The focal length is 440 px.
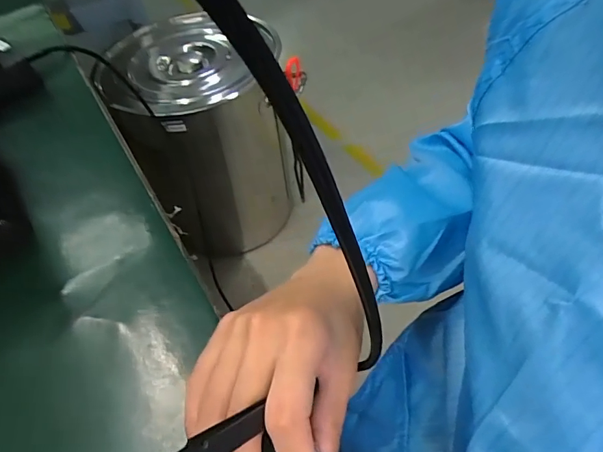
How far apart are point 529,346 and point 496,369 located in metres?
0.024

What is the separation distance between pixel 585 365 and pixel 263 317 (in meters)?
0.142

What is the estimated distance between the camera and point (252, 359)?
0.714ft

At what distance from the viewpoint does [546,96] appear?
20.1 cm

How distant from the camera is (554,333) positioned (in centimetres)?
18.9

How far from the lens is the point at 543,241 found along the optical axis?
203mm

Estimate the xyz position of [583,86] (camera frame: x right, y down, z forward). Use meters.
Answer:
(0.120, -0.059, 0.190)

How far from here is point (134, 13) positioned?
4.131ft

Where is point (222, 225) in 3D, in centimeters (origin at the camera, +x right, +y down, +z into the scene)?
(-22.3, -0.1, 123.5)

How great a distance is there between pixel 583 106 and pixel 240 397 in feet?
0.660

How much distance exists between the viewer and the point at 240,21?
100.0cm

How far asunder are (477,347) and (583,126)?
0.116 metres

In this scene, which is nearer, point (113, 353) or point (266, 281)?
point (113, 353)

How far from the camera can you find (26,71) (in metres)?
0.460

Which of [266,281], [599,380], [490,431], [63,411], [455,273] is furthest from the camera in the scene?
[266,281]

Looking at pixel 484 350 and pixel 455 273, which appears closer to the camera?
pixel 484 350

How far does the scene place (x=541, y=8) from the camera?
198mm

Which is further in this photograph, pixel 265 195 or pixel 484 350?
pixel 265 195

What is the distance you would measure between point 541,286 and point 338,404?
0.114 meters

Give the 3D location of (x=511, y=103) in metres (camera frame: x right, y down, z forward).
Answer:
(0.103, -0.060, 0.218)

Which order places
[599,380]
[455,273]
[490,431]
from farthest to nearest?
[455,273] > [490,431] > [599,380]

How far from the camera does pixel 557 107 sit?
0.198 metres

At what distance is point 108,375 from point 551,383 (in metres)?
0.236
